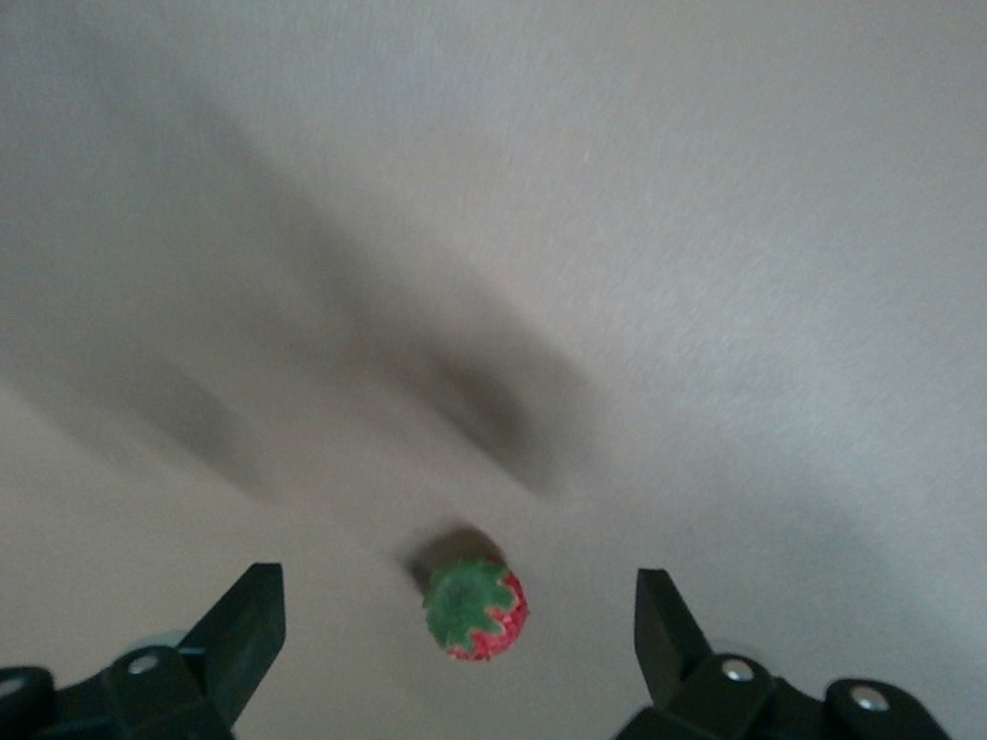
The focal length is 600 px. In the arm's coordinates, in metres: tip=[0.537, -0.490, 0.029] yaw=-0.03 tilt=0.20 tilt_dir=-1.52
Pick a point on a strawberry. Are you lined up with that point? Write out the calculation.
Strawberry: pixel (475, 611)
Spot straight below the gripper: (464, 541)
Gap right in the image ≈ 0.003 m
Gap up in the image ≈ -0.015 m
Image right, in the arm's axes = (cos(yaw), sin(yaw)) = (cos(-0.03), sin(-0.03)) = (1.000, -0.030)
Image up, in the arm's axes = (-sin(yaw), cos(yaw)) = (0.030, 1.000)
Move = gap right * image right + gap up * image up = 0.003 * (1.000, -0.030) + (-0.015) * (0.030, 1.000) = (0.003, -0.015) m
Target = tip + move = (0.537, -0.490) + (0.003, -0.015) = (0.540, -0.505) m
Length of the move = sqrt(0.003^2 + (-0.015)^2) = 0.015 m
Lined up (within 0.02 m)? 0.015 < 0.02, so yes
